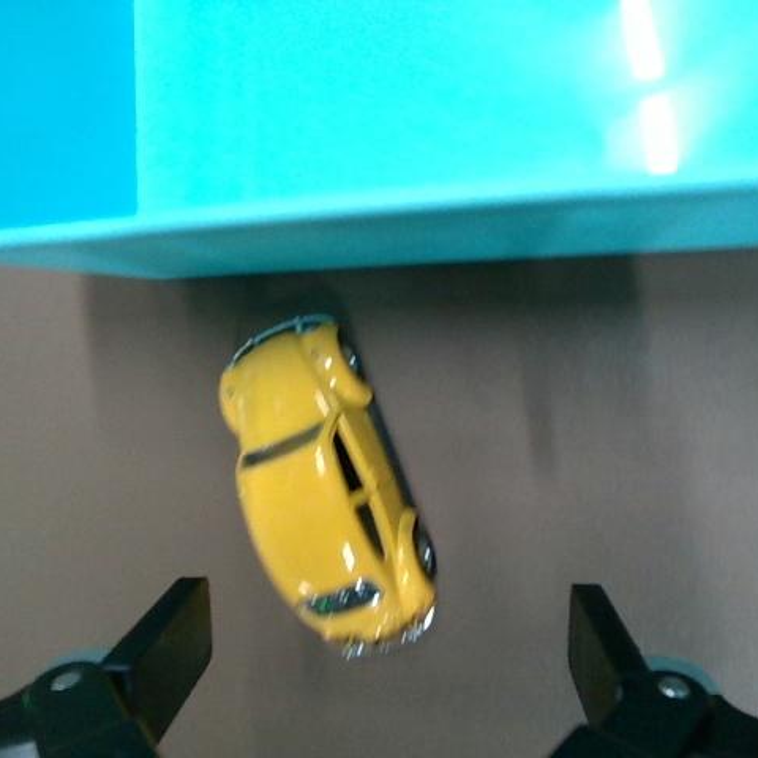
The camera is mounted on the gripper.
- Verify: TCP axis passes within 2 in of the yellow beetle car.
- yep
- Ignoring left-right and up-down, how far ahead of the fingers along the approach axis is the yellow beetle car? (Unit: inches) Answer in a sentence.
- The remaining forward travel before the fingers are even with the yellow beetle car is 0.9 in.
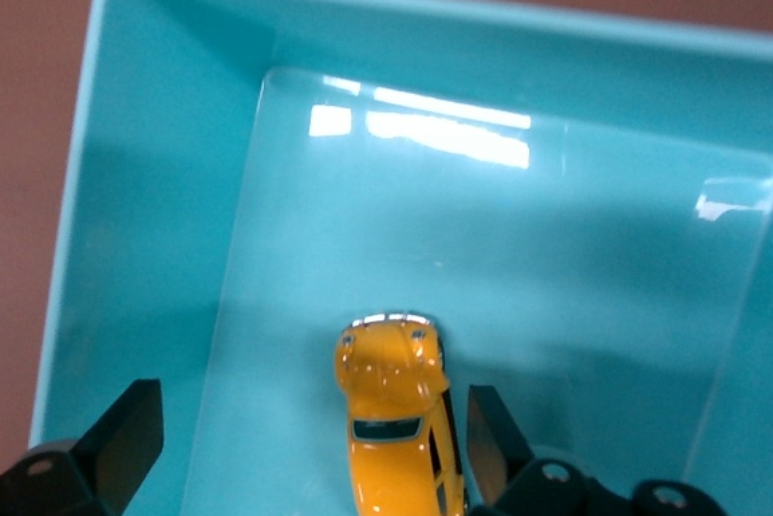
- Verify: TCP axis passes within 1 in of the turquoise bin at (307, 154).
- nope
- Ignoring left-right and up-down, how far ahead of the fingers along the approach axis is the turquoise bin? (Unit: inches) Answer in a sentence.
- The remaining forward travel before the fingers are even with the turquoise bin is 3.9 in.
